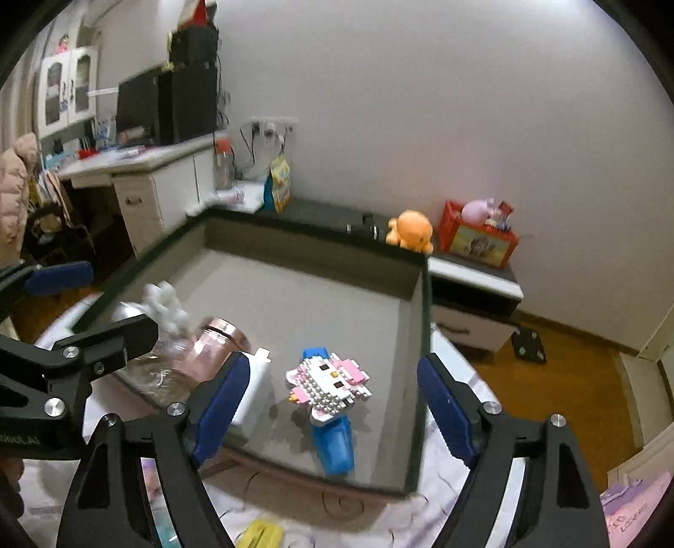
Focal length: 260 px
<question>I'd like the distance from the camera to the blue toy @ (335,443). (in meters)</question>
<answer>0.147 m</answer>
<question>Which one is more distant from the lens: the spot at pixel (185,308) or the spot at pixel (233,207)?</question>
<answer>the spot at pixel (233,207)</answer>
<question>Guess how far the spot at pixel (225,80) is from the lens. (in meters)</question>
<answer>0.885 m</answer>
